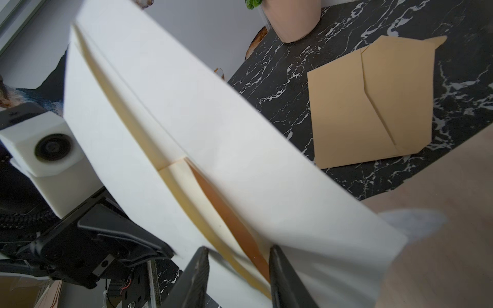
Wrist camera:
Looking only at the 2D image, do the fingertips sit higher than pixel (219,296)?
yes
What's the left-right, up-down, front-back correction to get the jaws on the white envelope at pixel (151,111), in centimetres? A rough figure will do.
3 left; 7 up; 0 forward
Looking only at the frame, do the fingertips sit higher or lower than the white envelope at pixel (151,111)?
lower
